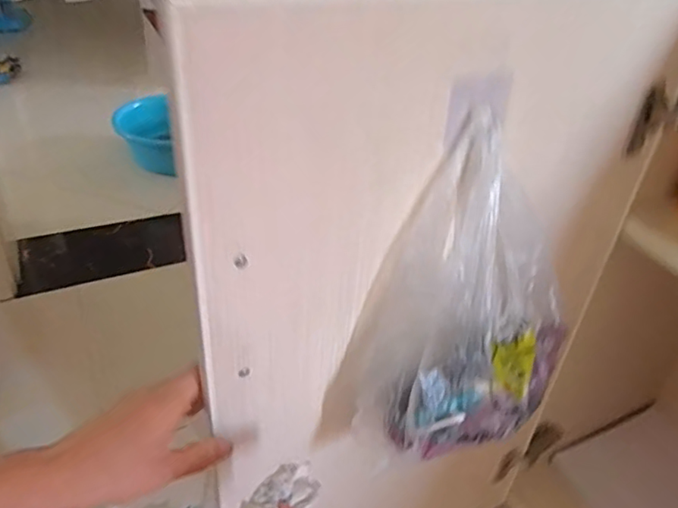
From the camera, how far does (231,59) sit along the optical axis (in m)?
0.28

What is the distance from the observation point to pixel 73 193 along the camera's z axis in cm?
213.4

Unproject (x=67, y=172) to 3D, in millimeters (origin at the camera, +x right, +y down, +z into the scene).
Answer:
(-1046, -314, 2184)

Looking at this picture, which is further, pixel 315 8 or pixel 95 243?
pixel 95 243

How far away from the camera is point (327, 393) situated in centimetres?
45.8

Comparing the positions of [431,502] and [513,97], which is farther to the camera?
[431,502]

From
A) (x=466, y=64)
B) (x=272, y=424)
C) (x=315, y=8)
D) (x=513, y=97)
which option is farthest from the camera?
(x=272, y=424)

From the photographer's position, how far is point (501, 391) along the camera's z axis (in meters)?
0.41

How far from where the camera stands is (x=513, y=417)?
430mm

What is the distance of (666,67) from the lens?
427 millimetres

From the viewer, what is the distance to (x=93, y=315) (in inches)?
56.88

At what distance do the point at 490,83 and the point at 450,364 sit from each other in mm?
184

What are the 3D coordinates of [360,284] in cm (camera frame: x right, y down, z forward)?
(1.5, 2.2, 39.9)

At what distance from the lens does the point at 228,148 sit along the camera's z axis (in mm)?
311

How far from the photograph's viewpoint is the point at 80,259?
5.011ft

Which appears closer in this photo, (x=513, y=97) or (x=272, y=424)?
(x=513, y=97)

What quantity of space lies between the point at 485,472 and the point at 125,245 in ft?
3.91

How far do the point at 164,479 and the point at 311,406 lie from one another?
126 mm

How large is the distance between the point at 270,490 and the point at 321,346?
0.358 feet

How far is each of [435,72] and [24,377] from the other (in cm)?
134.9

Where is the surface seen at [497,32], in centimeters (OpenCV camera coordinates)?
(9.3, -13.0, 33.3)

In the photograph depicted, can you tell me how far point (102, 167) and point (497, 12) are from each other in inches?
84.69

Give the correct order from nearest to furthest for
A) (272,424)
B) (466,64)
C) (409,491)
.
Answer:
(466,64), (272,424), (409,491)
